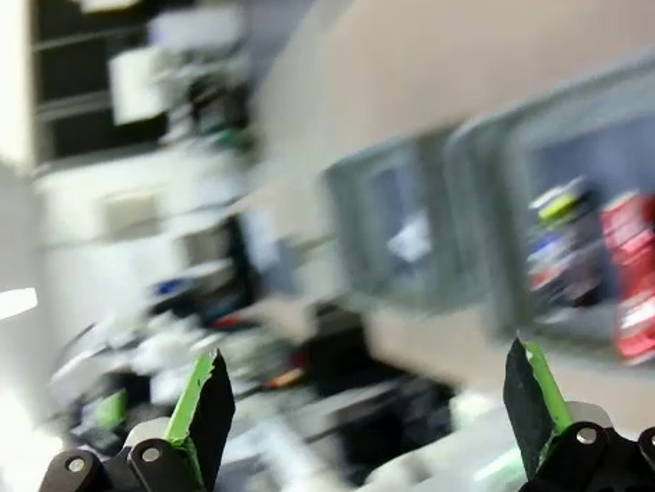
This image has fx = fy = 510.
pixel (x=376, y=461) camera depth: 2.83 meters
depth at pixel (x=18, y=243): 4.34 meters
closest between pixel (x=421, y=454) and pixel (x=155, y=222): pixel (x=421, y=454)
